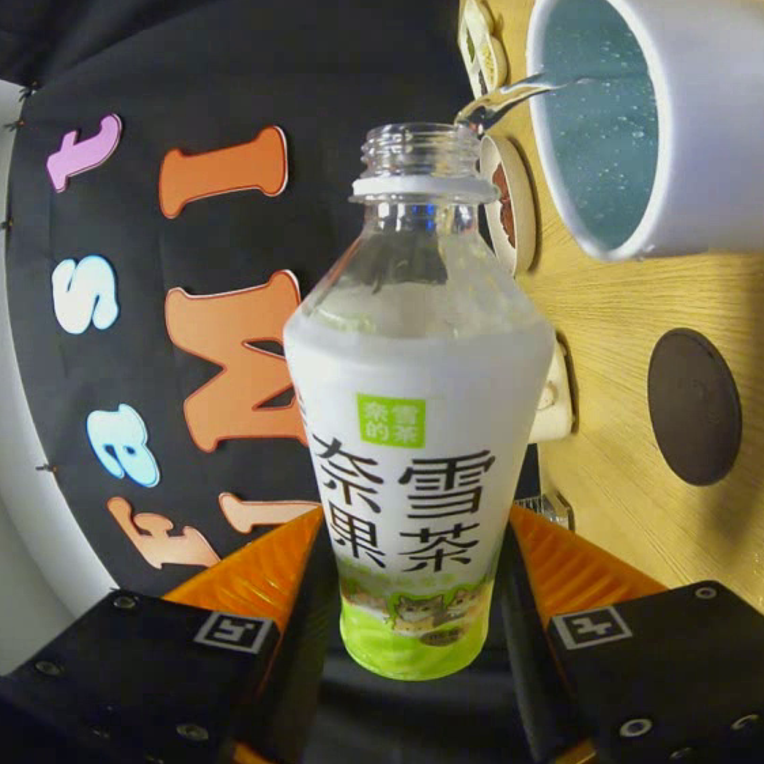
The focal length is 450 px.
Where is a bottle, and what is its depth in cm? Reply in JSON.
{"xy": [419, 340], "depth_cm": 7.8}
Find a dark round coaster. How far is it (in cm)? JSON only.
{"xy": [691, 385], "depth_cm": 20.0}
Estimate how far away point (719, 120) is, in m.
0.047
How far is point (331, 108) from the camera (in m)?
0.728
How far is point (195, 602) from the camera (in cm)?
7.5
